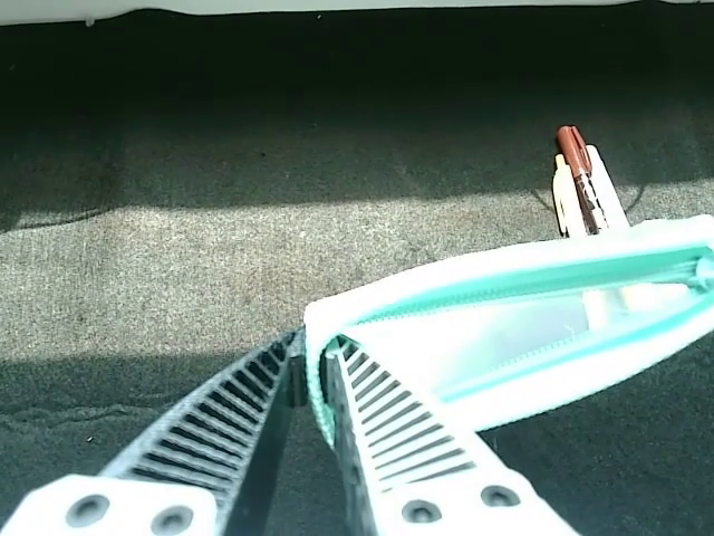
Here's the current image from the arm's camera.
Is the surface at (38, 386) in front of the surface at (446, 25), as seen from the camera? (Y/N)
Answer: Y.
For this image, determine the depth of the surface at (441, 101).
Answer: About 13.4 inches from the camera.
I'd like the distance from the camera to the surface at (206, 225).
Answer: Looks like 12.7 inches.
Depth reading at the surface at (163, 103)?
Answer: Estimated at 13.8 inches.
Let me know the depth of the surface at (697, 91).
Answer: It's 13.2 inches away.
